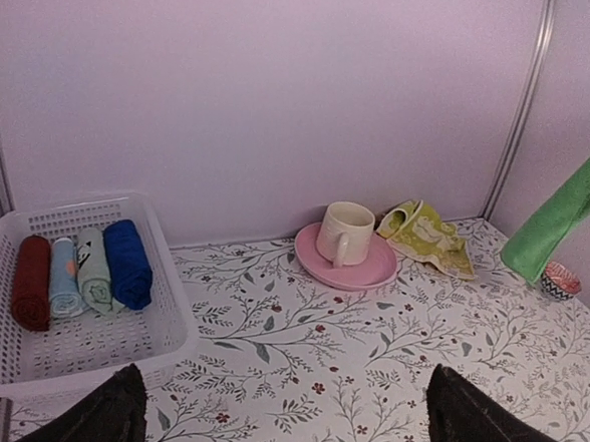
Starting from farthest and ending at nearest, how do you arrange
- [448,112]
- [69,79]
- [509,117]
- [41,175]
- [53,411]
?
[509,117] → [448,112] → [41,175] → [69,79] → [53,411]

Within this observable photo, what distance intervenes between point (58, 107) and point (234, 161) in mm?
309

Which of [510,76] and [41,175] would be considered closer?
[41,175]

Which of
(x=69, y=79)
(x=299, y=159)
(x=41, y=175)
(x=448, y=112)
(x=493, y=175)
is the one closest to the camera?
(x=69, y=79)

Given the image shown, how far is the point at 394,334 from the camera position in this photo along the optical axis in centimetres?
50.1

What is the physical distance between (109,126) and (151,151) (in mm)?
80

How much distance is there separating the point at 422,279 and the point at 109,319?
553mm

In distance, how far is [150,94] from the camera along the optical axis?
1.515 ft

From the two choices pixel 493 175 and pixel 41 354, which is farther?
pixel 493 175

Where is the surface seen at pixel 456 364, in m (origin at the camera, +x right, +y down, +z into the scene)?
(0.250, 0.221, 0.458)

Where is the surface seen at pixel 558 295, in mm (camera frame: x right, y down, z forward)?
(575, 162, 584)

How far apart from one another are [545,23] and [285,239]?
90.0 cm

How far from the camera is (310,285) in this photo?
573mm

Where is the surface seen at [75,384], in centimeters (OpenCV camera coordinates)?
(-20.0, 15.1, 24.5)

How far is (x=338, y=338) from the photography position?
18.95 inches

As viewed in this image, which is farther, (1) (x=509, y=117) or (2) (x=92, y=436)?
(1) (x=509, y=117)

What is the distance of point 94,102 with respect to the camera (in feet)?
1.416

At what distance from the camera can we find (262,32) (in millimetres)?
475

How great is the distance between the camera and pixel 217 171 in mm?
574

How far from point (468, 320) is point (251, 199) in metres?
0.457

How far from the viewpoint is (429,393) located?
0.307 feet

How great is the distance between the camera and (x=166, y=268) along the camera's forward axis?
0.403 m

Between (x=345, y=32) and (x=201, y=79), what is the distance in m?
0.258
